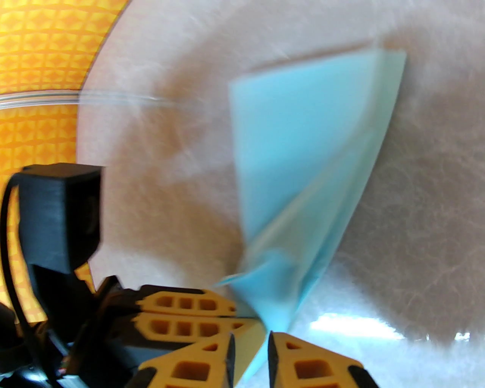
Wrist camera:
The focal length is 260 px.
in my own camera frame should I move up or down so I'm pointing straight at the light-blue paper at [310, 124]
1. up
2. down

1.

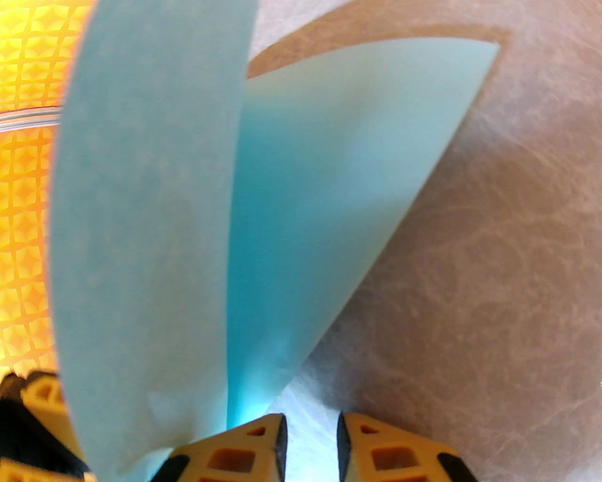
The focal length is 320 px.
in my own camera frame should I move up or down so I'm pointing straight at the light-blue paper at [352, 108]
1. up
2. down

1.

